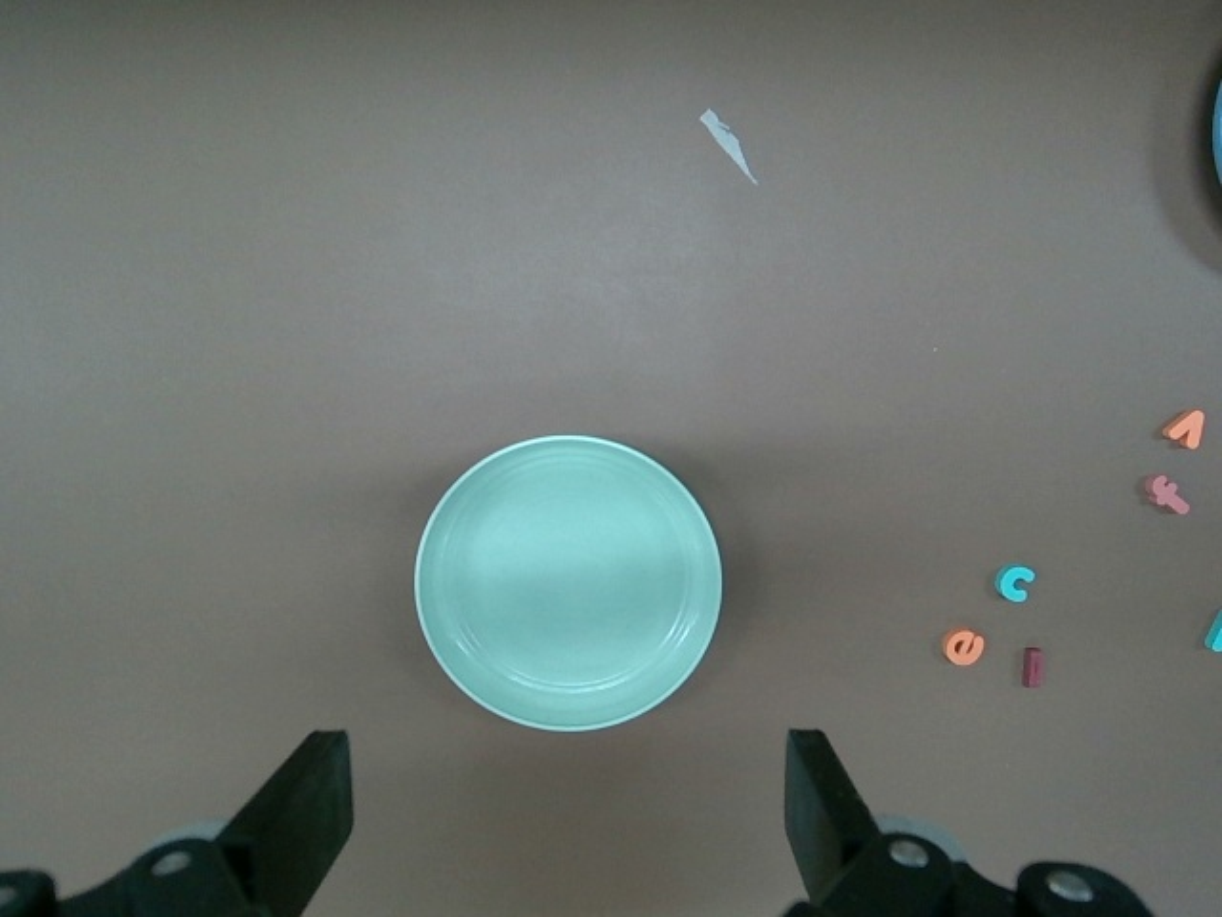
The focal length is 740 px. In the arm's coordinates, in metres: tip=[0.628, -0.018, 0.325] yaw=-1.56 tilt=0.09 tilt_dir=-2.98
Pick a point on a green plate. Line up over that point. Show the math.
Green plate: pixel (569, 564)
Going straight down, the gripper lands at: (594, 473)
Error right in the picture ≈ -0.018 m
Error up in the picture ≈ -0.062 m
Picture right, in the arm's axes = (cos(yaw), sin(yaw)) = (cos(-1.56), sin(-1.56)) = (0.011, -1.000)
Picture up, in the arm's axes = (-sin(yaw), cos(yaw)) = (1.000, 0.011)
Move = error right × picture right + error up × picture up = -0.018 × (0.011, -1.000) + (-0.062) × (1.000, 0.011) = (-0.062, 0.017) m
Goal = tip + move = (0.628, -0.018) + (-0.062, 0.017) = (0.566, -0.001) m
Distance to move = √((-0.062)² + 0.017²) = 0.064 m
Already lined up (within 0.02 m)? 0.064 ≥ 0.02, so no
